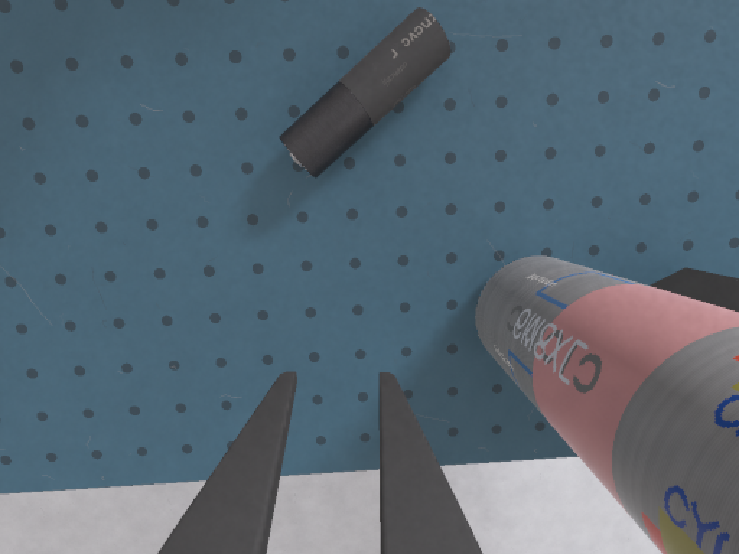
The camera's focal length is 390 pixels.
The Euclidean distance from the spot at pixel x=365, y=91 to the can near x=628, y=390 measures 12 cm.
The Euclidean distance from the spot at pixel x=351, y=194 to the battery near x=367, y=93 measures 4 cm.
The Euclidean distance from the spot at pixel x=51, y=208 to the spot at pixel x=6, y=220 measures 2 cm.
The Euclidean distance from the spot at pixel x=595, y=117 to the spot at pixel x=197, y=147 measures 17 cm.
